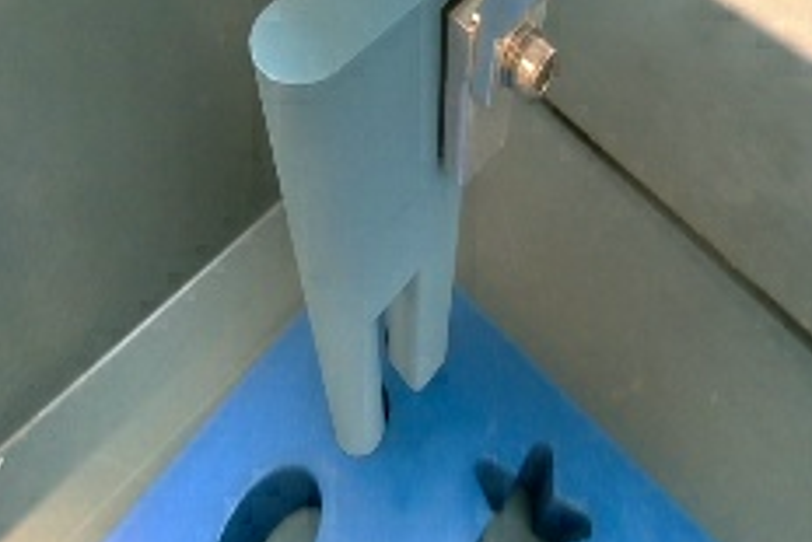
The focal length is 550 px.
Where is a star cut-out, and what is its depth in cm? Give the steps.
Position in the image: (526, 529)
Edge pixels: (489, 525), (590, 529)
Size in pixels = √((590 − 489)² + (529 − 525)²) = 101 px
Actual size ≈ 3.8 cm
Depth = focal length × actual size / size in pixels = 550 × 3.8 / 101 = 20.7 cm
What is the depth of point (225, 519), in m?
0.20
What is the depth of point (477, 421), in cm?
22.0
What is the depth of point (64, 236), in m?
0.25
